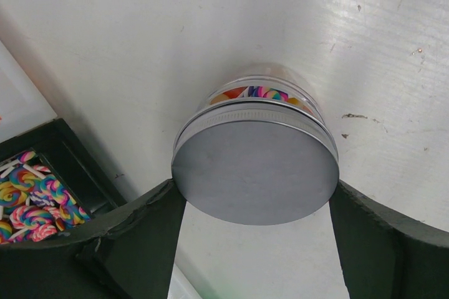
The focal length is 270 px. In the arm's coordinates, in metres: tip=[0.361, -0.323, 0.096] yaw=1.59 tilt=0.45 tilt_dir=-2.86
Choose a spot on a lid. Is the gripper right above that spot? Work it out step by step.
Lid: pixel (255, 172)
Spot straight below the gripper: (258, 185)
Gap right in the image ≈ 0.001 m
Gap up in the image ≈ 0.018 m
Image right, in the arm's axes = (cos(yaw), sin(yaw)) = (cos(1.59), sin(1.59)) = (-0.019, 1.000)
Image up, in the arm's axes = (-sin(yaw), cos(yaw)) = (-1.000, -0.019)
Move = gap right × image right + gap up × image up = 0.001 × (-0.019, 1.000) + 0.018 × (-1.000, -0.019) = (-0.018, 0.001) m
Target = tip + move = (0.361, -0.323) + (-0.018, 0.001) = (0.343, -0.322) m
Distance to move = √((-0.018)² + 0.001²) = 0.018 m
Lined up (within 0.02 m)? 0.018 < 0.02, so yes
